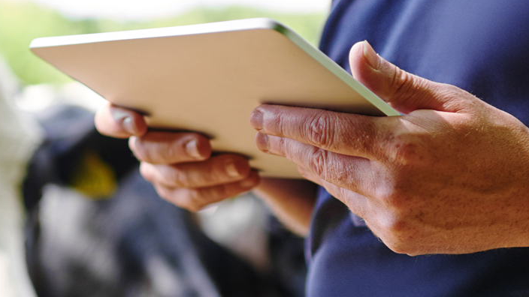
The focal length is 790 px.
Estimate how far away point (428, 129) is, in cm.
40.6
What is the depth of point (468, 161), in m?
0.415
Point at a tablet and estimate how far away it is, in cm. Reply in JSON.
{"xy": [211, 80], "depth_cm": 46.3}
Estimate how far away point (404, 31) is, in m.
0.548
